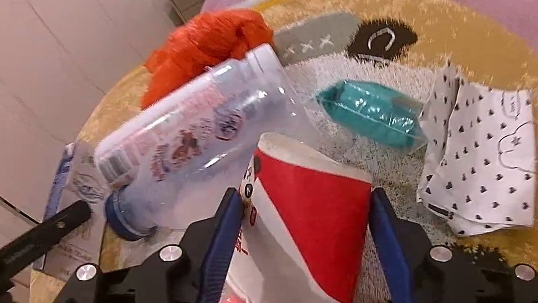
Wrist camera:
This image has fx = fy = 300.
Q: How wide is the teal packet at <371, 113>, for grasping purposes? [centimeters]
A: Close to 2.8 centimeters.
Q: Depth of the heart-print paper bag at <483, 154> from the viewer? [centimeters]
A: 13.4 centimeters, roughly.
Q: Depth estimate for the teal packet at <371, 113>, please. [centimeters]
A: Roughly 14.0 centimeters.
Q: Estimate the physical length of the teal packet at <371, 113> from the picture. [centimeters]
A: 5.5 centimeters or so.
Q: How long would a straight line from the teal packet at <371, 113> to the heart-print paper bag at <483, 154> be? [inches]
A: Roughly 2.5 inches in a straight line.
